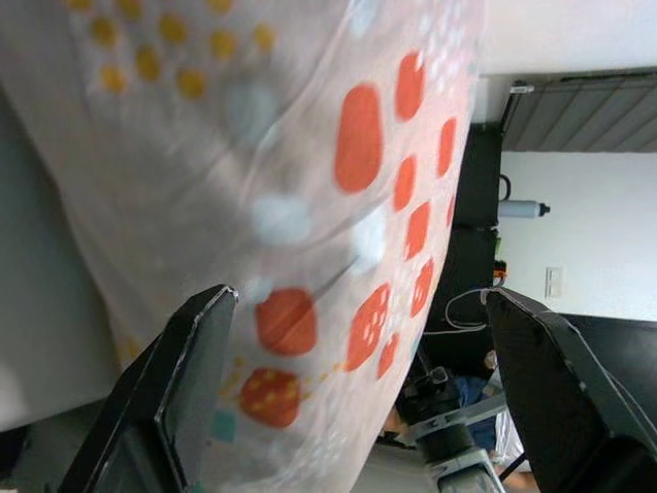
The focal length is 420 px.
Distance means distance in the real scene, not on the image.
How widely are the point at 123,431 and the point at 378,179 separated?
113 millimetres

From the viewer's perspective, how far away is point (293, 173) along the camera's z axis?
0.423ft

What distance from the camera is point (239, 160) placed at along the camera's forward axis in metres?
0.13

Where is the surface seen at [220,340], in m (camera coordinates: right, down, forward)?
(-0.025, 0.022, 0.097)

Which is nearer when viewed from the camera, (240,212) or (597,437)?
(597,437)

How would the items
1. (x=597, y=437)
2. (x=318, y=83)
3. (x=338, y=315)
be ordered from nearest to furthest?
(x=597, y=437), (x=318, y=83), (x=338, y=315)

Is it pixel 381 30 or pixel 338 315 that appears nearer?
pixel 381 30

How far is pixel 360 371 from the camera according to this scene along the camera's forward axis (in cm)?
21.4

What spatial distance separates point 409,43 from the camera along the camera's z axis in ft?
0.45

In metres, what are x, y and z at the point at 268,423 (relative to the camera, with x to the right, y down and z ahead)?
(-0.027, 0.080, 0.190)

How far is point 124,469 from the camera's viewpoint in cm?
6.2

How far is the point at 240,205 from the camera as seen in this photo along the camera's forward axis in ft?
0.44

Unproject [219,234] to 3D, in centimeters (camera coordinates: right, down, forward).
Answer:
(-3.7, -0.4, 14.4)

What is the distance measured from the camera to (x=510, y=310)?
0.317ft

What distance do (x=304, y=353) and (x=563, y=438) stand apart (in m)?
0.12

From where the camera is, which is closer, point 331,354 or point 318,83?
point 318,83

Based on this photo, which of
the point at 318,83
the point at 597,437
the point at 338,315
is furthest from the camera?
the point at 338,315

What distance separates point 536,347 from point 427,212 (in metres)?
0.13

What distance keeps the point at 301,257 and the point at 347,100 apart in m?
0.06

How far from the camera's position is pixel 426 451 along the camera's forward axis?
0.35 m

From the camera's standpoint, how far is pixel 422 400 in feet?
1.21

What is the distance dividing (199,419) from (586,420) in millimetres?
69

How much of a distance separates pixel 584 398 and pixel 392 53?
110mm
